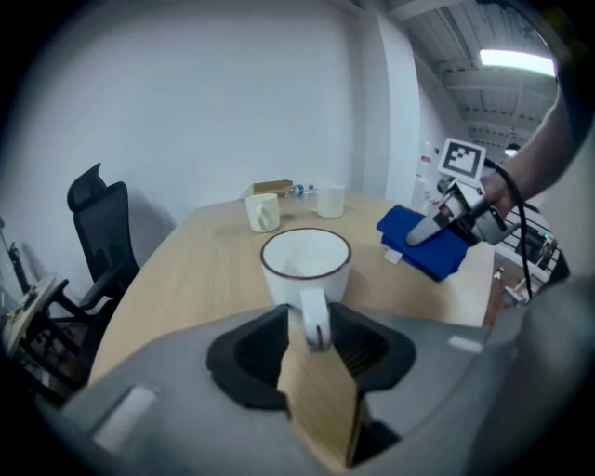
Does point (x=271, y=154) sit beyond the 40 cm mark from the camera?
Yes.
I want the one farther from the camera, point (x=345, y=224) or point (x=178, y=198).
Point (x=178, y=198).
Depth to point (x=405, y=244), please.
Around 19.8 cm.
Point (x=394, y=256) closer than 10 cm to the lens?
No.
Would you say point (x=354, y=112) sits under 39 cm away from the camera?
No.
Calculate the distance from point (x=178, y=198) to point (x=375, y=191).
Around 135.2 cm.
